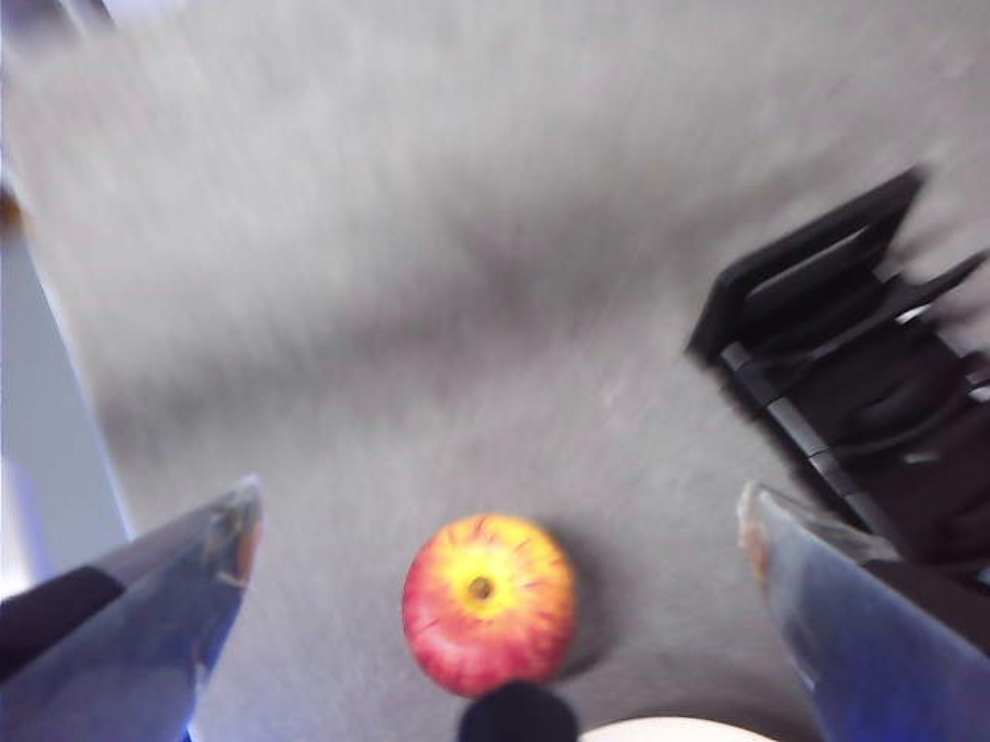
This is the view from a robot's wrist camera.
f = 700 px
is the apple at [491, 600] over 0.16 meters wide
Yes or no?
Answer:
no
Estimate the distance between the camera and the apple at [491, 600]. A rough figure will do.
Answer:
about 0.27 meters
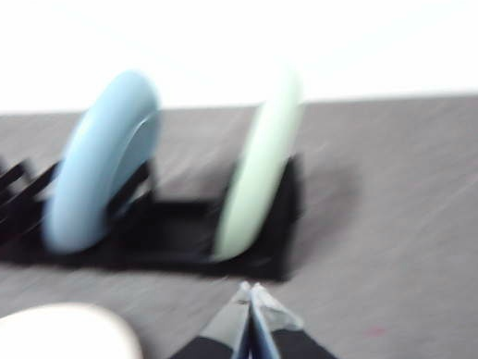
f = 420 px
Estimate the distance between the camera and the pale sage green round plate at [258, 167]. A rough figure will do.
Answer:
about 0.31 meters
